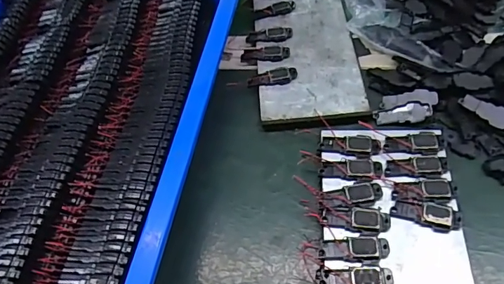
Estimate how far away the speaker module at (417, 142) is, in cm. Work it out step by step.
Edges: (383, 145), (444, 148)
Real size ≈ 4.0 cm
Apparent size = √((444 - 383)² + (148 - 145)²) = 61 px
Focal length ≈ 440 px
Depth = focal length · real size / apparent size = 440 · 4.0 / 61 = 28.9 cm
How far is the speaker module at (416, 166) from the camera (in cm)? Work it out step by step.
Edges: (385, 166), (447, 166)
Real size ≈ 3.9 cm
Apparent size = 447 - 385 = 62 px
Depth = focal length · real size / apparent size = 440 · 3.9 / 62 = 27.7 cm
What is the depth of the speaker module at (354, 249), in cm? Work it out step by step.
Edges: (318, 249), (390, 249)
Real size ≈ 4.0 cm
Apparent size = 390 - 318 = 72 px
Depth = focal length · real size / apparent size = 440 · 4.0 / 72 = 24.4 cm
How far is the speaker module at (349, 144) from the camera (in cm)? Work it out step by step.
Edges: (319, 142), (381, 146)
Real size ≈ 4.1 cm
Apparent size = √((381 - 319)² + (146 - 142)²) = 62 px
Depth = focal length · real size / apparent size = 440 · 4.1 / 62 = 29.1 cm
